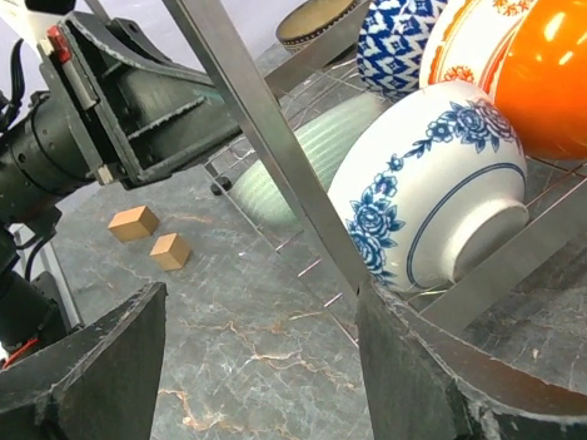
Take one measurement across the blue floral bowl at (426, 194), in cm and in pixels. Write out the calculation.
Physical span ≈ 8.1 cm
Edge pixels: (379, 118), (485, 256)
Span in pixels = √((485 − 379)² + (256 − 118)²) = 174 px
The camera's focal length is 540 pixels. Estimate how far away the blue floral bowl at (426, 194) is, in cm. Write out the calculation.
Distance = focal length × physical span / span in pixels = 540 × 8.1 / 174 = 25.1 cm
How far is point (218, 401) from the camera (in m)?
0.384
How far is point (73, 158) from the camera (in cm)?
32.4
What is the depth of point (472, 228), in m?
0.242
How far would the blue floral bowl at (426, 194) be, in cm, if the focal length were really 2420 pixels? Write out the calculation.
Distance = focal length × physical span / span in pixels = 2420 × 8.1 / 174 = 112.7 cm
